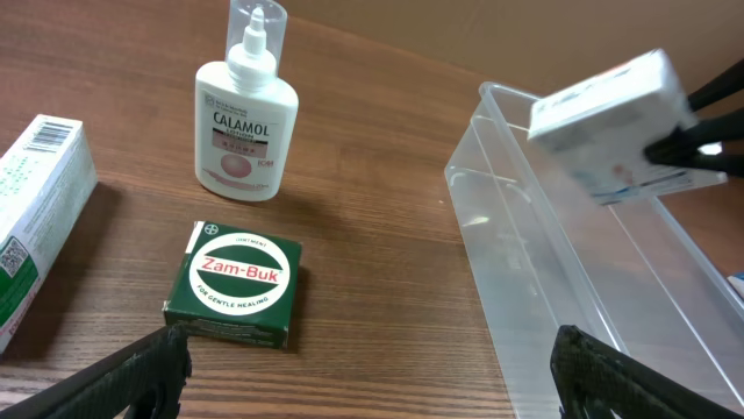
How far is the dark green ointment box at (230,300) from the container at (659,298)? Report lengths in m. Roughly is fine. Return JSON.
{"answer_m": 0.30}
